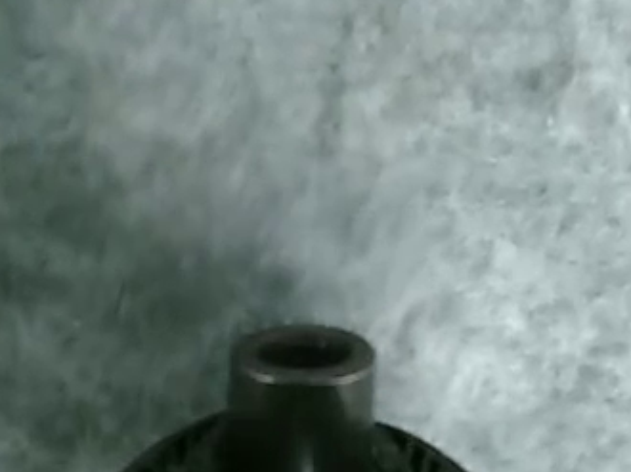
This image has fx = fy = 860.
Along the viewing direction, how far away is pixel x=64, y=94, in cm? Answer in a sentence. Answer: The camera sees pixel x=64, y=94 at a depth of 13.3 centimeters.
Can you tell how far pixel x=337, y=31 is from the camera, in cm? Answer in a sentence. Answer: The camera sees pixel x=337, y=31 at a depth of 13.6 centimeters.
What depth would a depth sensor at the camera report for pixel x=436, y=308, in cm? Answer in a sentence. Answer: The camera's distance to pixel x=436, y=308 comes out to 13.1 centimeters.
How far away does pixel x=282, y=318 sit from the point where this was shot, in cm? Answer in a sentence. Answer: The distance from the camera to pixel x=282, y=318 is 13.0 centimeters.
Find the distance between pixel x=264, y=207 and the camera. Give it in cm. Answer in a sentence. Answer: The depth of pixel x=264, y=207 is 13.2 centimeters.
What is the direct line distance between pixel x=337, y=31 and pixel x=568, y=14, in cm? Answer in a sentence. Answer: The 3D distance between pixel x=337, y=31 and pixel x=568, y=14 comes to 3.7 centimeters.
